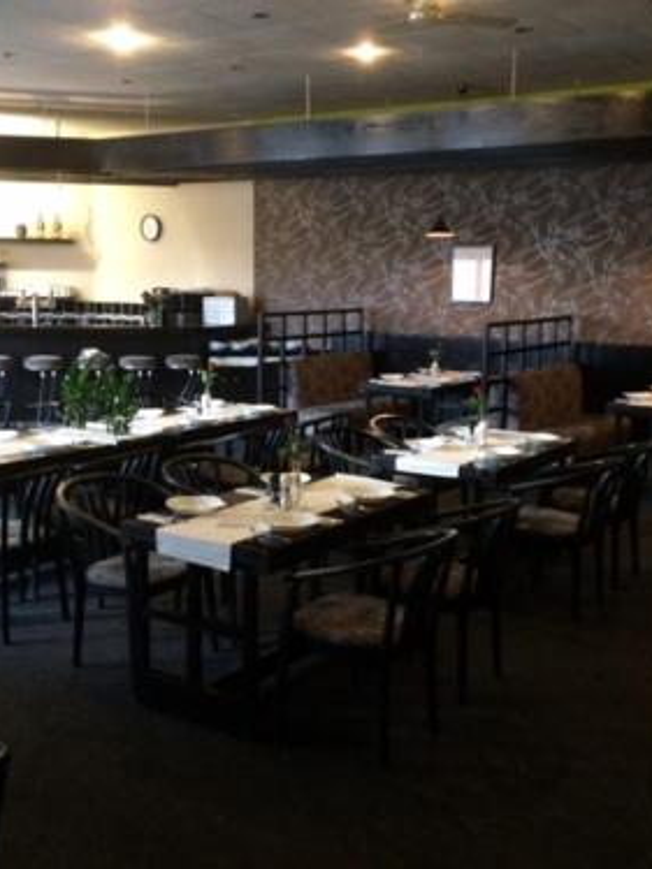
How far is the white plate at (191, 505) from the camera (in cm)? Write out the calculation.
Edges: (165, 506), (226, 504)
Physical size ≈ 23.3 cm
Size in pixels = √((226 - 165)² + (506 - 504)²) = 61 px
Focal length ≈ 1000 px
Depth = focal length × physical size / size in pixels = 1000 × 23.3 / 61 = 382.0 cm
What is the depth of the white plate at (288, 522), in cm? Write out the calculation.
Edges: (257, 522), (320, 519)
Physical size ≈ 22.9 cm
Size in pixels = √((320 - 257)² + (522 - 519)²) = 63 px
Depth = focal length × physical size / size in pixels = 1000 × 22.9 / 63 = 363.5 cm
